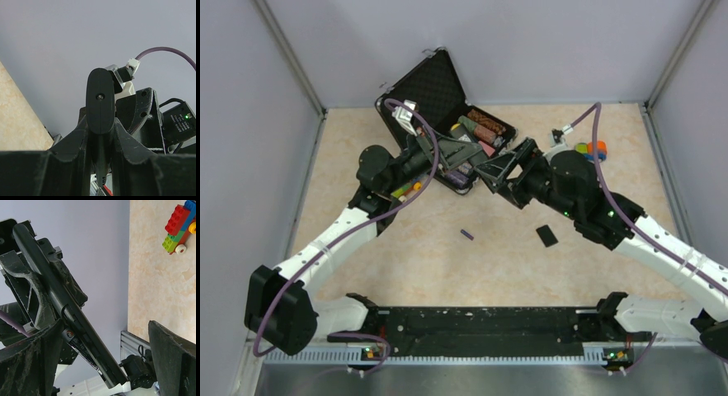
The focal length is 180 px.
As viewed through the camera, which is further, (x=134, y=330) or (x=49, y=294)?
(x=134, y=330)

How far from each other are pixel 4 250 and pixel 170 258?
1.477 feet

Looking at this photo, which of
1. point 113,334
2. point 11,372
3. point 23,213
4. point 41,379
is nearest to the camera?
point 11,372

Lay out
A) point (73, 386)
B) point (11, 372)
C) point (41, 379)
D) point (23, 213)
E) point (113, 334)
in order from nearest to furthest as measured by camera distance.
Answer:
point (11, 372) → point (41, 379) → point (73, 386) → point (23, 213) → point (113, 334)

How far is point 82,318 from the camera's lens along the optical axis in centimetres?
11.7

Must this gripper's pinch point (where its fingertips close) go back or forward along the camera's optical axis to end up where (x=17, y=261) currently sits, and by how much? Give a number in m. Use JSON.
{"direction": "forward", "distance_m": 0.055}

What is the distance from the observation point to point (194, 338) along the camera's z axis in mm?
449

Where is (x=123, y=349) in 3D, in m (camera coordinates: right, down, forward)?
(0.119, 0.244, 0.825)

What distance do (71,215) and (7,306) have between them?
559 mm

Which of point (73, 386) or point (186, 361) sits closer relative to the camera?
point (186, 361)

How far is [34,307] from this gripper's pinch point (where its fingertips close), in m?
0.09

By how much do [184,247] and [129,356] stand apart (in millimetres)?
347

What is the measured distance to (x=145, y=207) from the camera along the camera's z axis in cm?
63.4

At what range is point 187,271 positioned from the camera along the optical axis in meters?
0.47

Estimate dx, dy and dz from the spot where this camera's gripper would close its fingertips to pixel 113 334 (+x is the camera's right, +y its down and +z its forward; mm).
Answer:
(67, 149, 683)

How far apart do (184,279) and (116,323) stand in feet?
1.40

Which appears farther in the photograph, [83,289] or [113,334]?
[113,334]

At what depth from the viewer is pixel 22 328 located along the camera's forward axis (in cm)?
21.9

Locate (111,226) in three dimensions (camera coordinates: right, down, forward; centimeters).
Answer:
(6.2, -31.8, 78.2)

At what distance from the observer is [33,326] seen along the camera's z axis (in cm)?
20.4

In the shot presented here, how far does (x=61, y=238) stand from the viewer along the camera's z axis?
715 mm

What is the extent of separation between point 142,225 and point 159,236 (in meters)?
0.12

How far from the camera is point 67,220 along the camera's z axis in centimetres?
71.7

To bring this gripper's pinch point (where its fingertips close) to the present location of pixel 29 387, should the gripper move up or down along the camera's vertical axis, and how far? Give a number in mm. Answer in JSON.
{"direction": "down", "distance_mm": 22}

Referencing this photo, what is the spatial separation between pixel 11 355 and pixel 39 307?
0.08 meters

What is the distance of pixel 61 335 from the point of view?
14.1 cm

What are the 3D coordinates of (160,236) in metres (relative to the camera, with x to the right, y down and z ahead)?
(0.205, -0.200, 0.564)
